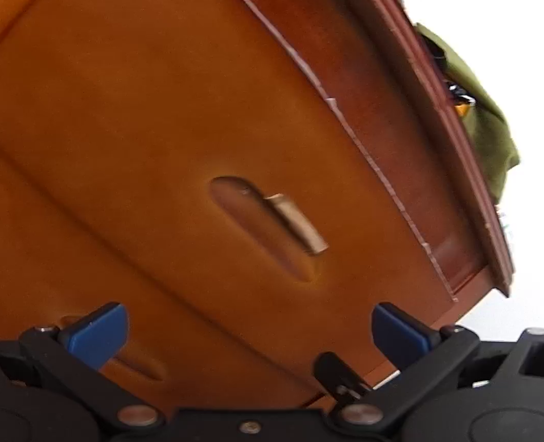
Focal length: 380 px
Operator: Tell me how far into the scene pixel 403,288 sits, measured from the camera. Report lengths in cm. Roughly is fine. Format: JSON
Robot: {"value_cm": 30}
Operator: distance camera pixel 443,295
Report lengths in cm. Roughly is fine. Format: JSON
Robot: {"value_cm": 32}
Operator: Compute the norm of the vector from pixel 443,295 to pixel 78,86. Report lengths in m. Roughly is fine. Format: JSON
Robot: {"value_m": 0.33}
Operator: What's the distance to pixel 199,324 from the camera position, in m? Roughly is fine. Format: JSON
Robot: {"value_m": 0.26}
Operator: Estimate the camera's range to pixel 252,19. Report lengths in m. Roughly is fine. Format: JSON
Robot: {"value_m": 0.18}
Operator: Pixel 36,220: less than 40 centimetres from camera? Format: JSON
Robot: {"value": true}
